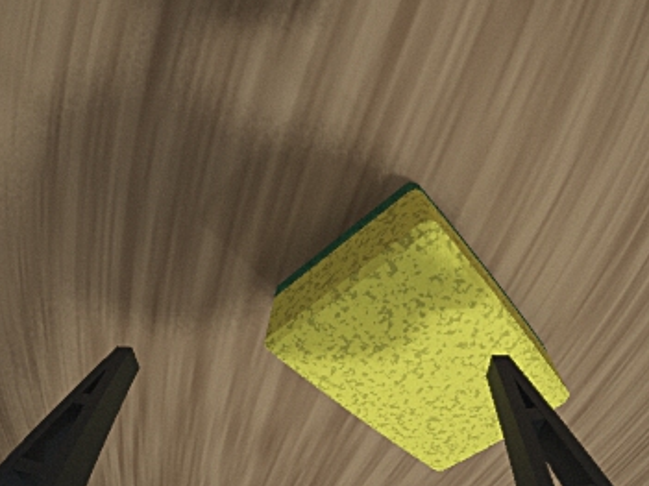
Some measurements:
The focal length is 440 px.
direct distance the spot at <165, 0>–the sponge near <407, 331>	0.12 meters
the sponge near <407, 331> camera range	0.12 meters
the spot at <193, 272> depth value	0.15 meters
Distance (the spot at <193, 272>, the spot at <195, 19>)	0.08 meters
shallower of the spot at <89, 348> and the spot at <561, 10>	the spot at <561, 10>
